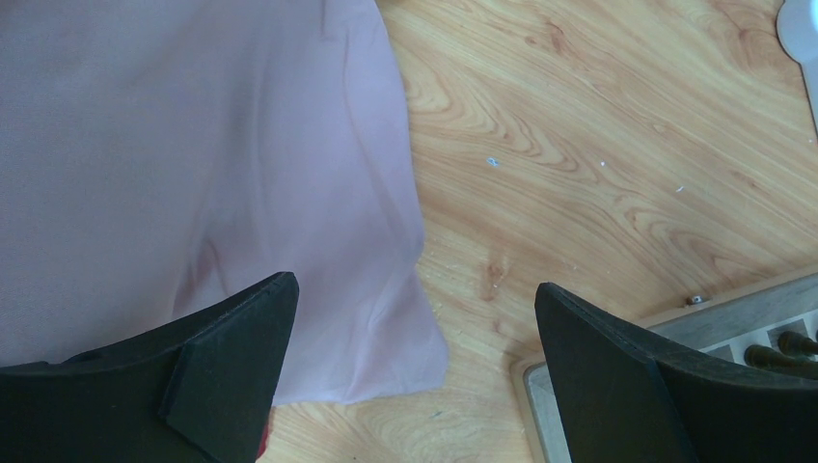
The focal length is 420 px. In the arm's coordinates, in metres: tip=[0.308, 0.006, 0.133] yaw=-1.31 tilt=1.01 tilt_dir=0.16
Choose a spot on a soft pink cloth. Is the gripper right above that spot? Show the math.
Soft pink cloth: pixel (205, 159)
Going straight down, the gripper lands at: (392, 288)
Offset right in the picture ≈ -0.083 m
Offset up in the picture ≈ 0.049 m
Picture right, in the arm's axes = (cos(yaw), sin(yaw)) = (cos(-1.31), sin(-1.31)) = (0.258, -0.966)
Picture up, in the arm's axes = (-sin(yaw), cos(yaw)) = (0.966, 0.258)
Move = offset right · picture right + offset up · picture up = -0.083 · (0.258, -0.966) + 0.049 · (0.966, 0.258) = (0.026, 0.093) m
New position = tip + move = (0.308, 0.006) + (0.026, 0.093) = (0.334, 0.099) m
Length of the move = √(0.026² + 0.093²) = 0.097 m
Lined up (within 0.02 m)? 0.097 ≥ 0.02, so no
